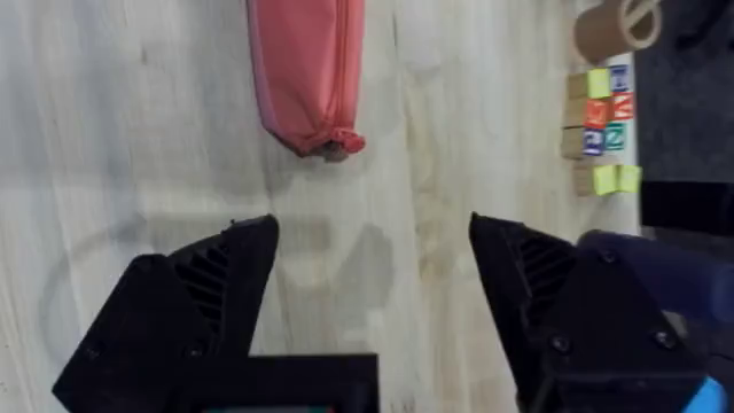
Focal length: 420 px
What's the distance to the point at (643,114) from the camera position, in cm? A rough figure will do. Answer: 175 centimetres.
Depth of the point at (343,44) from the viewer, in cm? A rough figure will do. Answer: Depth: 28 centimetres.
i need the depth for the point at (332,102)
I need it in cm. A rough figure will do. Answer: Estimated at 29 centimetres.
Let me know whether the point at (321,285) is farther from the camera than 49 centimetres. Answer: No.
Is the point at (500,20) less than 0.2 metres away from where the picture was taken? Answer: No.
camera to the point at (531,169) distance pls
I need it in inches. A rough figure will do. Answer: About 18 inches from the camera.
